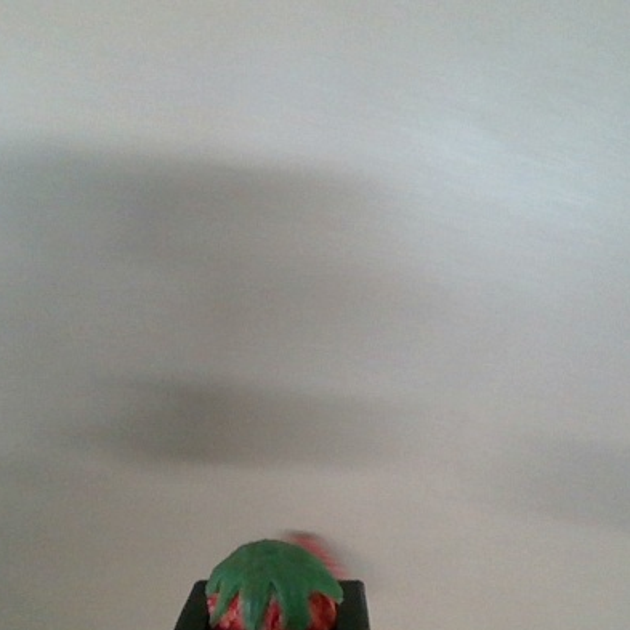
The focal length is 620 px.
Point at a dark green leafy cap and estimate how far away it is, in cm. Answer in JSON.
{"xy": [263, 569], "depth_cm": 14.1}
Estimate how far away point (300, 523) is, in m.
0.295
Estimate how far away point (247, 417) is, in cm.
27.9
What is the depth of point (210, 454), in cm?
28.6
